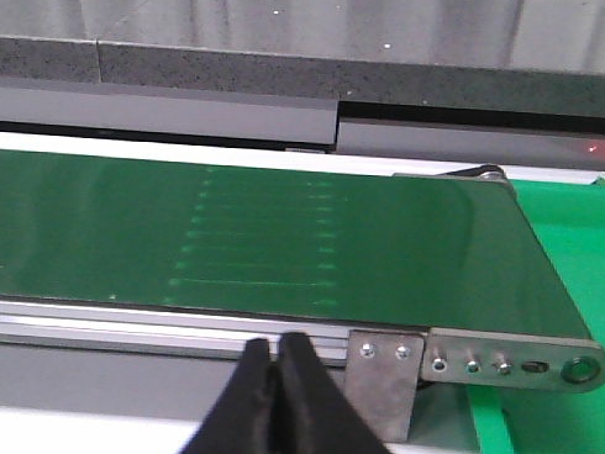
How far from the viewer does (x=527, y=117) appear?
58.0cm

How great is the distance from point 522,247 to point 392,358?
0.109 m

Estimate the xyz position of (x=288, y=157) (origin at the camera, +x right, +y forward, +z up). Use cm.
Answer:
(-1.4, 57.9, 6.7)

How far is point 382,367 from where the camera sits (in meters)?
0.281

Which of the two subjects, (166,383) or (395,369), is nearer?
(395,369)

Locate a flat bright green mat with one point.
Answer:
(585, 305)

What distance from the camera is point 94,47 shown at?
0.526 meters

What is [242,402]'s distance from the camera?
8.8 centimetres

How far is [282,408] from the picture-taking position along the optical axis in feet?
0.299

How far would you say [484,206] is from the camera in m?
0.371

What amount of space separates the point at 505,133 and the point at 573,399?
0.308 metres

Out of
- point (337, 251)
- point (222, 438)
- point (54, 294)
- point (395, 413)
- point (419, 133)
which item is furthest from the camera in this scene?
point (419, 133)

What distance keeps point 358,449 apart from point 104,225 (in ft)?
0.902

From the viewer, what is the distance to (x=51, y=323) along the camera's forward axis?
27.6 cm

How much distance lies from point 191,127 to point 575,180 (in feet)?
1.186

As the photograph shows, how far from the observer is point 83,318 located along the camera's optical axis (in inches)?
10.81

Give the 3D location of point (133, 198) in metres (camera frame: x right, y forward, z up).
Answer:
(-0.099, 0.352, 0.017)

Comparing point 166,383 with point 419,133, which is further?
point 419,133
